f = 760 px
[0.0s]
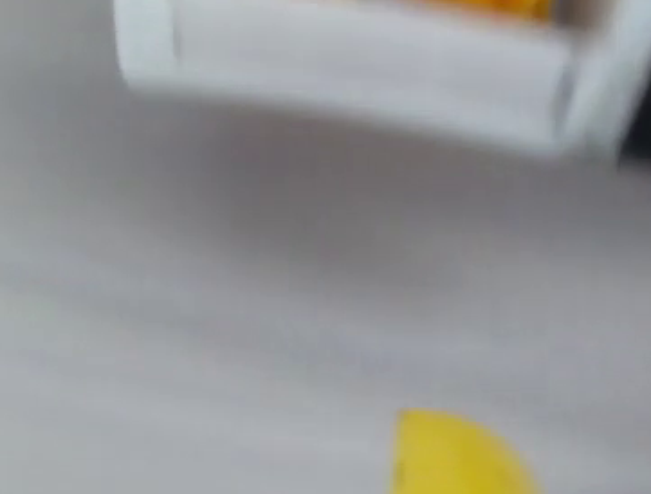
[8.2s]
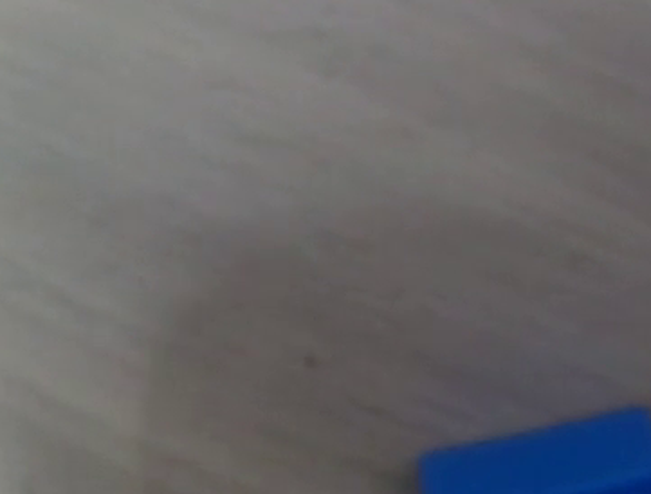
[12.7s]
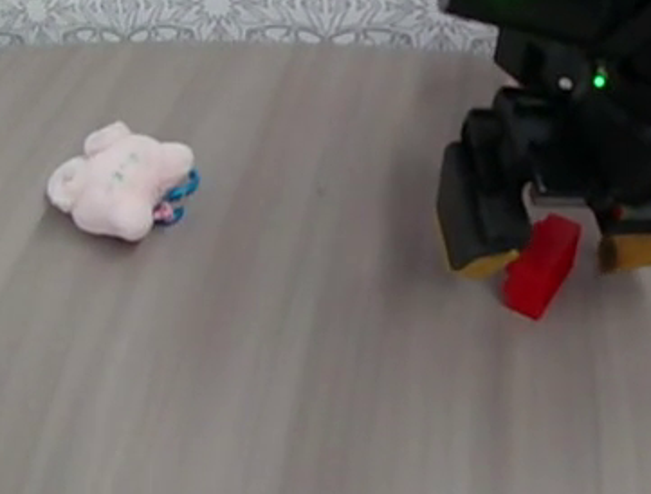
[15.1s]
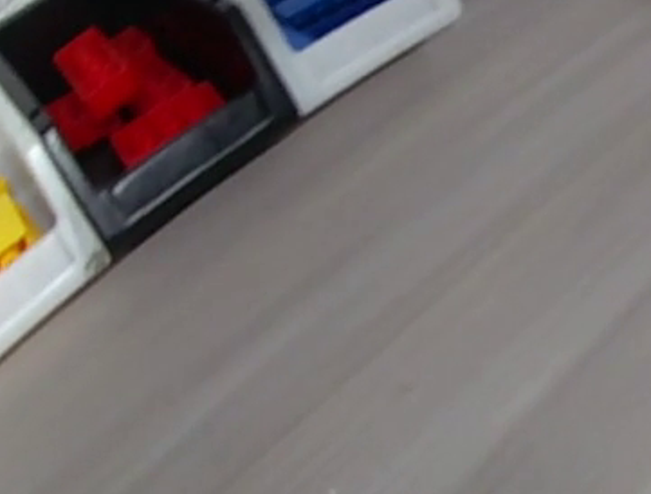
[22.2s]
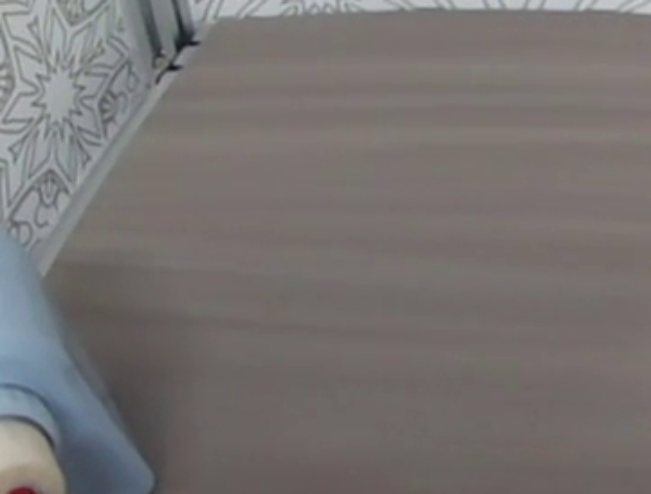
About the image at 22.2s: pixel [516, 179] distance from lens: 0.29 m
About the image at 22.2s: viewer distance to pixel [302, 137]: 0.34 m
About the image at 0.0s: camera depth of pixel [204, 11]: 0.16 m
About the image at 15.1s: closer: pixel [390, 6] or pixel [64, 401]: pixel [64, 401]
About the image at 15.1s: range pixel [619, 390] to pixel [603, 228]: 0.09 m
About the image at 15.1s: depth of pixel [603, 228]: 0.34 m
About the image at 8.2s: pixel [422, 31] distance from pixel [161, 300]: 0.05 m
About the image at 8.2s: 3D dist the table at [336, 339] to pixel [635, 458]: 0.04 m
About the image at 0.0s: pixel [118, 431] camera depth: 0.20 m
